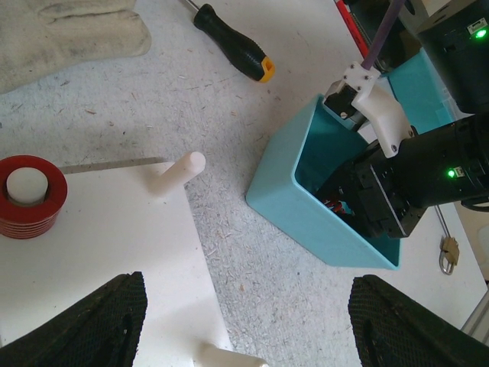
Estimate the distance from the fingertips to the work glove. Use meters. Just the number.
0.207

